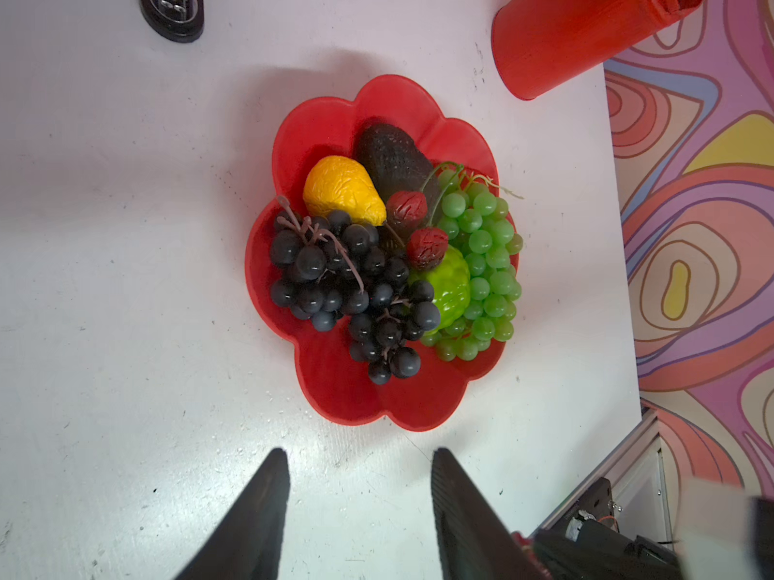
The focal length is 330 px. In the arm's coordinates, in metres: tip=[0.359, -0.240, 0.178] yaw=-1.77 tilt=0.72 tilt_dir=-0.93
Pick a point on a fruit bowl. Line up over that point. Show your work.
Fruit bowl: at (345, 402)
Where the gripper would land: (239, 372)
Offset right in the image: about 0.064 m
Offset up in the image: about -0.019 m
Image right, in the arm's axes = (cos(yaw), sin(yaw)) = (cos(-1.77), sin(-1.77)) = (-0.198, -0.980)
Image up, in the arm's axes = (-sin(yaw), cos(yaw)) = (0.980, -0.198)
Move = offset right * image right + offset up * image up = 0.064 * (-0.198, -0.980) + (-0.019) * (0.980, -0.198) = (-0.031, -0.059) m
Target = tip + move = (0.359, -0.240) + (-0.031, -0.059) = (0.328, -0.299) m
Length of the move = sqrt((-0.031)^2 + (-0.059)^2) = 0.067 m
Lined up before moving (within 0.02 m)? 0.067 >= 0.02, so no
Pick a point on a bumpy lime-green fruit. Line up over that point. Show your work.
Bumpy lime-green fruit: at (445, 291)
Where the gripper would land: (239, 372)
Offset right in the image: about 0.131 m
Offset up in the image: about 0.054 m
Image right, in the arm's axes = (cos(yaw), sin(yaw)) = (cos(-1.77), sin(-1.77)) = (-0.198, -0.980)
Image up, in the arm's axes = (-sin(yaw), cos(yaw)) = (0.980, -0.198)
Move = offset right * image right + offset up * image up = 0.131 * (-0.198, -0.980) + 0.054 * (0.980, -0.198) = (0.027, -0.139) m
Target = tip + move = (0.359, -0.240) + (0.027, -0.139) = (0.386, -0.379) m
Length of the move = sqrt(0.027^2 + (-0.139)^2) = 0.142 m
Lined up before moving (within 0.02 m)? 0.142 >= 0.02, so no
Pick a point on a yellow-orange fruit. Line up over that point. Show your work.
Yellow-orange fruit: at (339, 191)
Where the gripper would land: (239, 372)
Offset right in the image: about 0.052 m
Offset up in the image: about 0.117 m
Image right, in the arm's axes = (cos(yaw), sin(yaw)) = (cos(-1.77), sin(-1.77)) = (-0.198, -0.980)
Image up, in the arm's axes = (-sin(yaw), cos(yaw)) = (0.980, -0.198)
Move = offset right * image right + offset up * image up = 0.052 * (-0.198, -0.980) + 0.117 * (0.980, -0.198) = (0.104, -0.074) m
Target = tip + move = (0.359, -0.240) + (0.104, -0.074) = (0.463, -0.314) m
Length of the move = sqrt(0.104^2 + (-0.074)^2) = 0.128 m
Lined up before moving (within 0.02 m)? 0.128 >= 0.02, so no
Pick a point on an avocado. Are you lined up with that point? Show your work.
Avocado: at (390, 151)
Where the gripper would land: (239, 372)
Offset right in the image: about 0.094 m
Offset up in the image: about 0.152 m
Image right, in the arm's axes = (cos(yaw), sin(yaw)) = (cos(-1.77), sin(-1.77)) = (-0.198, -0.980)
Image up, in the arm's axes = (-sin(yaw), cos(yaw)) = (0.980, -0.198)
Move = offset right * image right + offset up * image up = 0.094 * (-0.198, -0.980) + 0.152 * (0.980, -0.198) = (0.130, -0.122) m
Target = tip + move = (0.359, -0.240) + (0.130, -0.122) = (0.489, -0.362) m
Length of the move = sqrt(0.130^2 + (-0.122)^2) = 0.178 m
Lined up (within 0.02 m)? 0.178 >= 0.02, so no
